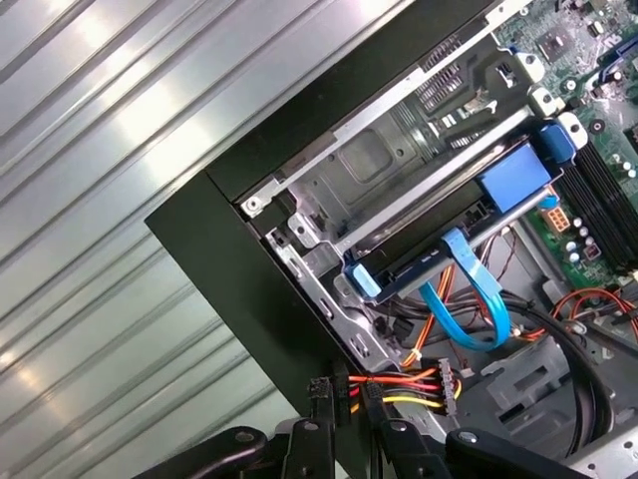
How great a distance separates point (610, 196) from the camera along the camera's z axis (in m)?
0.311

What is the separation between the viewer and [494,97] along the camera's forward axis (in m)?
0.203

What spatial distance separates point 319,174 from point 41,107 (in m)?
0.245

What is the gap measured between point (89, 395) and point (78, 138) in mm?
239

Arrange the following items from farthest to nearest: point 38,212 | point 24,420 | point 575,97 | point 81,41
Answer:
point 24,420 → point 38,212 → point 81,41 → point 575,97

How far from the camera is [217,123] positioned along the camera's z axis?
334 mm

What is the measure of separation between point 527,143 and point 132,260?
1.055 ft

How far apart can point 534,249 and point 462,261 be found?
0.645ft

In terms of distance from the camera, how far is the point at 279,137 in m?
0.163

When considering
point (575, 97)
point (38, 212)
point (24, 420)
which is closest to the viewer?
point (575, 97)

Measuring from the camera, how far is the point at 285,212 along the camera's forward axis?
0.171 metres

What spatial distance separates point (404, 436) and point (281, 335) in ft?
0.277

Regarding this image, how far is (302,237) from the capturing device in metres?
0.184

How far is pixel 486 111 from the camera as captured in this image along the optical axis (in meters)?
0.219

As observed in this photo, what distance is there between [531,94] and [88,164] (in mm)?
340

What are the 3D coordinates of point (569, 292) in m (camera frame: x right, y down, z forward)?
(0.217, 0.042, 0.338)

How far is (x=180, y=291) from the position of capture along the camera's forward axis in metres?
0.356

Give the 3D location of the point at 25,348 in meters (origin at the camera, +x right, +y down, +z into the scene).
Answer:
(-0.276, 0.098, 0.366)

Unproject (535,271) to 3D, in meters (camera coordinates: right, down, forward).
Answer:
(0.187, 0.024, 0.338)

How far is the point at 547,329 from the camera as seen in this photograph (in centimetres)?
27.9

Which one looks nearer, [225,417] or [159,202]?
[159,202]

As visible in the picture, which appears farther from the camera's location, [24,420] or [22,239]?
[24,420]

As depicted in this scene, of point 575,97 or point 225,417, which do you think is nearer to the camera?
point 575,97
